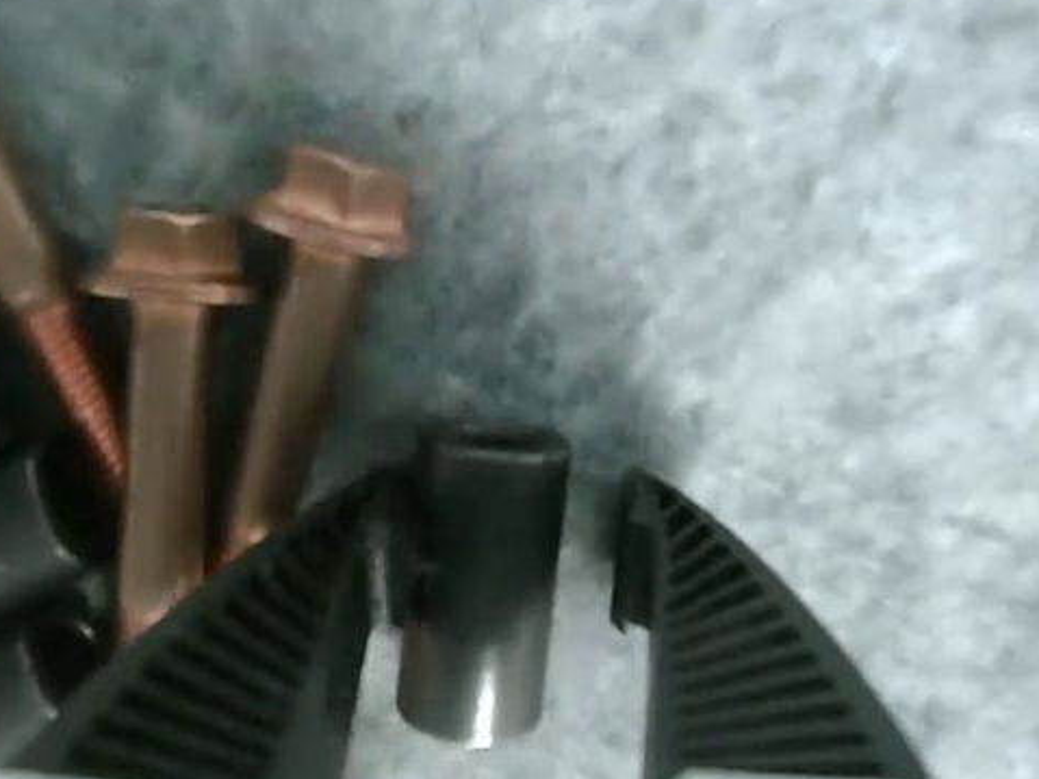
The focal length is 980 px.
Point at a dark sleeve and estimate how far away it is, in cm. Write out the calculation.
Pixel: (478, 599)
Edges: (465, 745), (495, 432)
Span in the image = sqrt((495 - 465)**2 + (745 - 432)**2) = 314 px
True span ~ 3.5 cm
Distance = focal length * true span / span in the image = 980 * 3.5 / 314 = 10.9 cm
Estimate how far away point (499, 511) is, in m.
0.106
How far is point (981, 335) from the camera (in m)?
0.115
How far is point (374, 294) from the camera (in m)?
0.117
